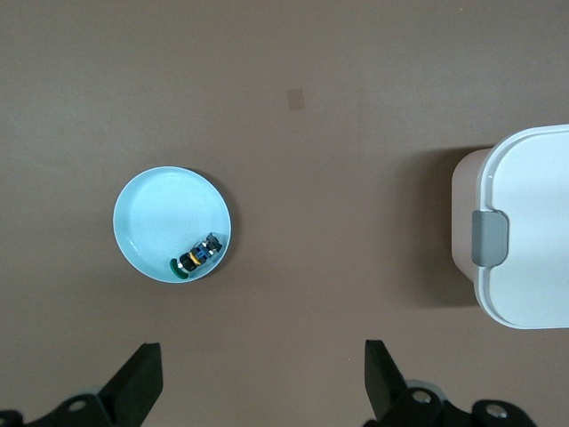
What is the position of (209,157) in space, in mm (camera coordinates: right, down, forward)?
(-121, -94, 534)

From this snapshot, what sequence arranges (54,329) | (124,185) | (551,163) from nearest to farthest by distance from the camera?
(551,163) < (124,185) < (54,329)

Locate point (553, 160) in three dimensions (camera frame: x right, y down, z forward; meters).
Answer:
(0.288, -0.062, 0.370)

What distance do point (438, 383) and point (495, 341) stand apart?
0.396 feet

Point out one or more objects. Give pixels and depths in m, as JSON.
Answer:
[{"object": "light blue plate", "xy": [160, 213], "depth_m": 0.548}]

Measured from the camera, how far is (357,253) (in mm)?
556

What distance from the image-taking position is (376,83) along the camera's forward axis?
50.8 centimetres

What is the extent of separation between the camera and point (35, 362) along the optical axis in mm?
606

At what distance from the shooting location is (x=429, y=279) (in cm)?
56.0

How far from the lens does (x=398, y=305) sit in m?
0.570

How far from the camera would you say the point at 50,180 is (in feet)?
1.794

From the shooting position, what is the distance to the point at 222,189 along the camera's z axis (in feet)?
1.780

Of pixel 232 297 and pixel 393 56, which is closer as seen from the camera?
pixel 393 56

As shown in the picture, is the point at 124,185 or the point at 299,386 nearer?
the point at 124,185

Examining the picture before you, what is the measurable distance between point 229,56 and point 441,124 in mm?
332

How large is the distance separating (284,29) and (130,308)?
50.9cm

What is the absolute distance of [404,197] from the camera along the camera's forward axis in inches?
21.15

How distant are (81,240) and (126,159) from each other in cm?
15.8
